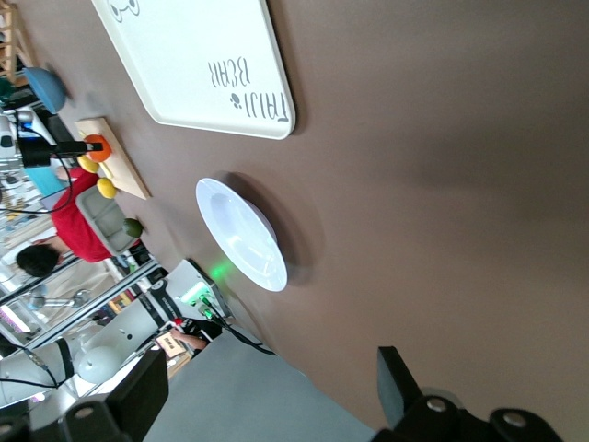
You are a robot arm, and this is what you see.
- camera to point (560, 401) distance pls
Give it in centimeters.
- 32.2 centimeters, roughly.
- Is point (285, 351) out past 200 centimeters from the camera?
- no
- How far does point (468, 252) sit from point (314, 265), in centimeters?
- My estimate is 25.3 centimeters.
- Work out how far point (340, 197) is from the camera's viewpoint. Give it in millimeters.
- It's 389 millimeters away.
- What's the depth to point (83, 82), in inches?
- Somewhere near 33.4 inches.
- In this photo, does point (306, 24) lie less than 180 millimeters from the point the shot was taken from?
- no
